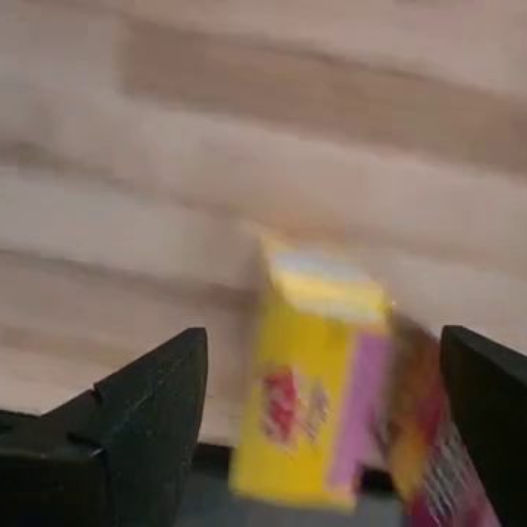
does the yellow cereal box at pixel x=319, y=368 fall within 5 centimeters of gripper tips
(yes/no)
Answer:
yes
